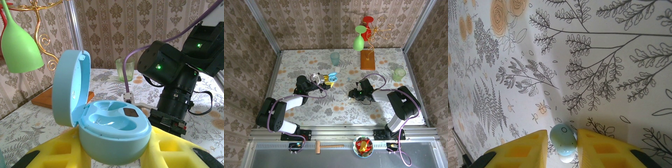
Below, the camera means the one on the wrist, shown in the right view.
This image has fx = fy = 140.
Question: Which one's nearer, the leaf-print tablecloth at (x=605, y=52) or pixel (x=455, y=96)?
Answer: the leaf-print tablecloth at (x=605, y=52)

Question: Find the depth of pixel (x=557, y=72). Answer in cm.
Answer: 9.9 centimetres

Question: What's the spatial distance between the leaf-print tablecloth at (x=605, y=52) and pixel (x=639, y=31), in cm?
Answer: 1.8 centimetres

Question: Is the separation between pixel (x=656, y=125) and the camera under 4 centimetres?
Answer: no

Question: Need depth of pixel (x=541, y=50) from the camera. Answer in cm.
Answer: 10.7 centimetres

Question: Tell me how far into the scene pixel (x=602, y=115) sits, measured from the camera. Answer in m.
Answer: 0.080 metres

